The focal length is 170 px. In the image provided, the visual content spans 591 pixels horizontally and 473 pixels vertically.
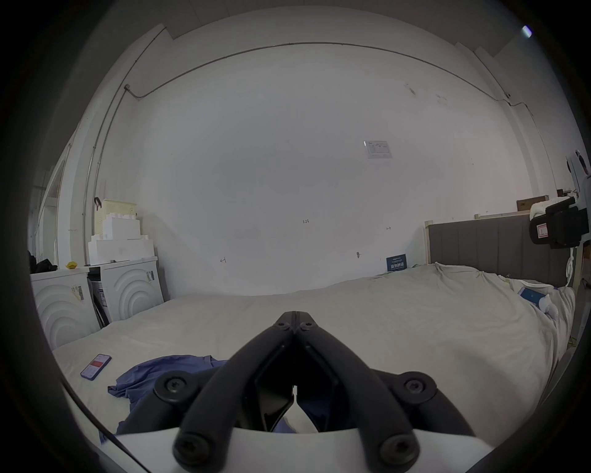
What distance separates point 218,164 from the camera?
1.230 meters

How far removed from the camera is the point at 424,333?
0.389m

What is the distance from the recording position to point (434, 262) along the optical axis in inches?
39.34

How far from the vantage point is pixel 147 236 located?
44.65 inches

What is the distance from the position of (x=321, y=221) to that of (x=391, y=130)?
105.1 cm

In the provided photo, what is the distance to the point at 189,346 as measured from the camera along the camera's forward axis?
1.553ft

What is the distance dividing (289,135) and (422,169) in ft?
3.791

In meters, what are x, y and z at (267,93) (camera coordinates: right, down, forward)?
(-0.258, -1.300, 1.222)

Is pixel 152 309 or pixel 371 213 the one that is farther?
pixel 371 213

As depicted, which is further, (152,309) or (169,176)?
(169,176)

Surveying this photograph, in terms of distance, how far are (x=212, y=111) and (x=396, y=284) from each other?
2.012 meters

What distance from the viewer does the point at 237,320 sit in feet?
2.348

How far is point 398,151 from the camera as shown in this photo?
1184 mm

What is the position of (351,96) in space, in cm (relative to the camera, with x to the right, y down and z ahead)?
(50.0, -127.9, 120.0)

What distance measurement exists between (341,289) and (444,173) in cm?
142.2

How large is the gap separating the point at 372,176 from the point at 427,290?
89.6cm

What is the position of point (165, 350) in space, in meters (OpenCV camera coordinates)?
(-0.468, 0.406, 0.418)

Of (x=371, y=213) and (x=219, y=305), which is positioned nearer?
(x=219, y=305)

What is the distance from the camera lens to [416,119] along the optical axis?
1167mm

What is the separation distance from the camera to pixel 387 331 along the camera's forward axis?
463 mm

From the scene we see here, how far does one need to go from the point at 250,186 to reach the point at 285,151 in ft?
1.246
